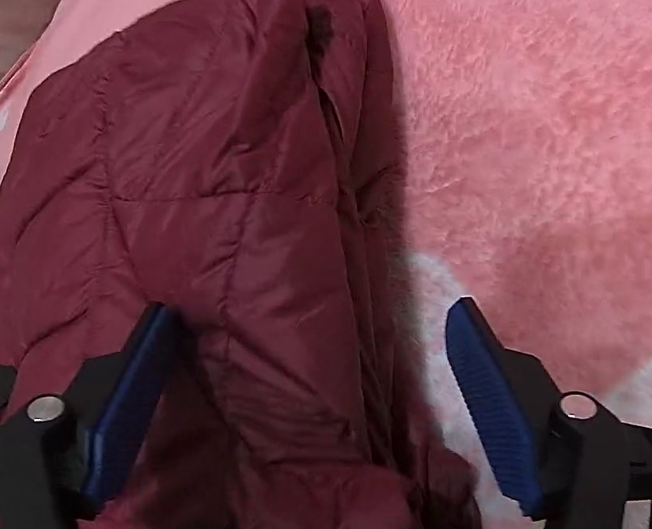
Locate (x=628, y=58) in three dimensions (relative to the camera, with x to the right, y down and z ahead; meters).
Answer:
(0.098, -0.062, 0.126)

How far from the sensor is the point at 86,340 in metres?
0.139

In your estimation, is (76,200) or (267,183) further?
(76,200)

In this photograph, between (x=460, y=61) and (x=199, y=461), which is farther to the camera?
(x=460, y=61)

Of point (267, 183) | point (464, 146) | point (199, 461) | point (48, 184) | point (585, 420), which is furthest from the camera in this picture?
point (48, 184)

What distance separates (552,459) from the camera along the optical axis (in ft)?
0.238

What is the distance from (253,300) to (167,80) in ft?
0.312

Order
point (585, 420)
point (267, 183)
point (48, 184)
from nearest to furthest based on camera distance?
point (585, 420) → point (267, 183) → point (48, 184)

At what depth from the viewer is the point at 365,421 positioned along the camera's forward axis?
12.9 cm

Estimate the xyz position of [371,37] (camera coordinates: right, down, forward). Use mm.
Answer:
(21, -98, 198)

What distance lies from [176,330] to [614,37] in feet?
0.536

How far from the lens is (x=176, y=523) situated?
0.347ft

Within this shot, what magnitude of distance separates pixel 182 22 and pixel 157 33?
0.51 inches

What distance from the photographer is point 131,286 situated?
0.462 ft

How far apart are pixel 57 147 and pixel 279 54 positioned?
110 mm

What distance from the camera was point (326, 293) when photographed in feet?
0.423

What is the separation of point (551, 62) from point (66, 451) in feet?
0.566

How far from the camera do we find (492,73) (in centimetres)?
15.8

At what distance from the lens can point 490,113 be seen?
0.154 meters

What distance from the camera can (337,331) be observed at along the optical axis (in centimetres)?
12.7

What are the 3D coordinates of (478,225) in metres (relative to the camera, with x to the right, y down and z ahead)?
(0.047, -0.011, 0.146)

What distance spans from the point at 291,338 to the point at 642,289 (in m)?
0.093

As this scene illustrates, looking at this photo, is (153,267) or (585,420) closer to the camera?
(585,420)
